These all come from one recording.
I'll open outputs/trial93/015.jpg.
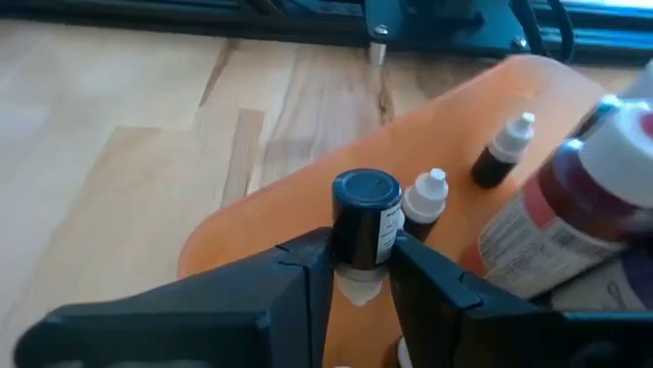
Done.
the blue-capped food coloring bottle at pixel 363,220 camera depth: 85 millimeters.
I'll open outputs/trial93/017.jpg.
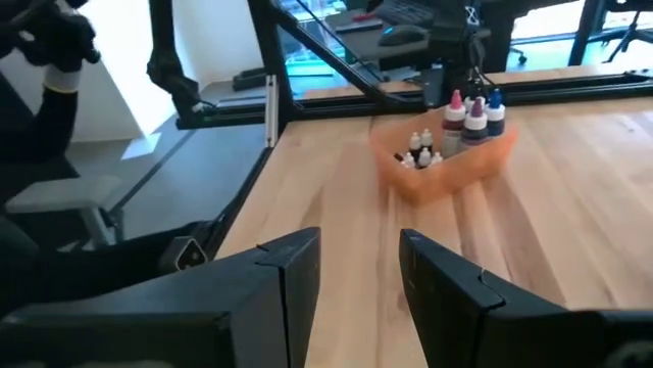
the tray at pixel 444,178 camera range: 453 millimeters.
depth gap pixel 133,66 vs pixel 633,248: 2406 millimeters.
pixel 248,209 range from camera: 507 millimeters.
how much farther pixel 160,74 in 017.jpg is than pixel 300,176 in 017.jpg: 107 millimeters.
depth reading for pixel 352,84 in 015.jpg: 219 millimeters.
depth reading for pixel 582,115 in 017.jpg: 580 millimeters.
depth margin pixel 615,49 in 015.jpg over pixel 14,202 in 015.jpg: 105 millimeters.
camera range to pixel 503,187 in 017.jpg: 462 millimeters.
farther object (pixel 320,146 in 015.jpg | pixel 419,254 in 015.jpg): Pixel 320,146 in 015.jpg.
